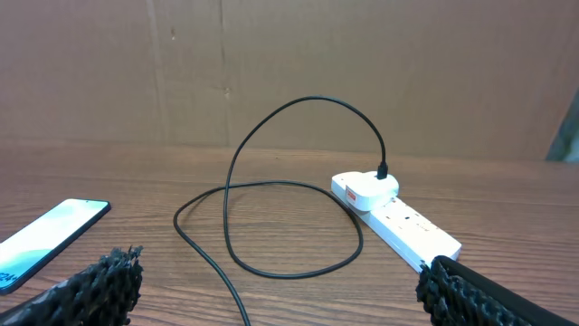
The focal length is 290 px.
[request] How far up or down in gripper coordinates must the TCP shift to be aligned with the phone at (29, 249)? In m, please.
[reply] Go 0.166 metres down.
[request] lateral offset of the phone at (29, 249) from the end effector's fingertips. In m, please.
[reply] From here, 0.307 metres to the left.
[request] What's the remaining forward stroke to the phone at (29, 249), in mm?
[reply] Approximately 197 millimetres.
